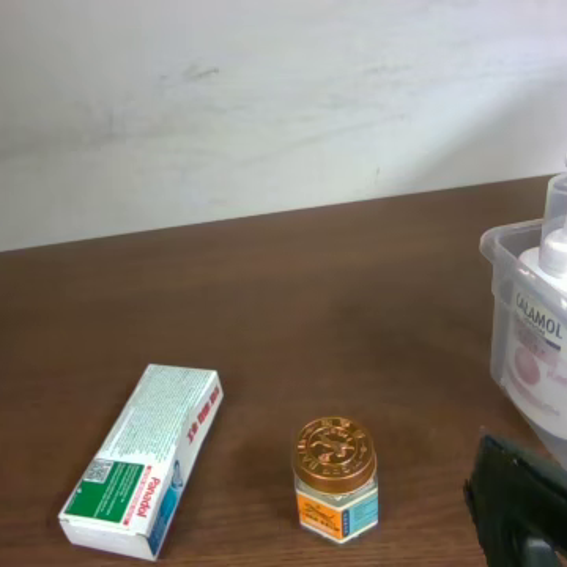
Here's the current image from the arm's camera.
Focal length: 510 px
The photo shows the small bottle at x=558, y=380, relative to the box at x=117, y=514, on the right.
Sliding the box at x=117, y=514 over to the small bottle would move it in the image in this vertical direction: up.
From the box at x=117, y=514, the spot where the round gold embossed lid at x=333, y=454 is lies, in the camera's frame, 10.5 cm right, 3.7 cm up and 1.8 cm back.
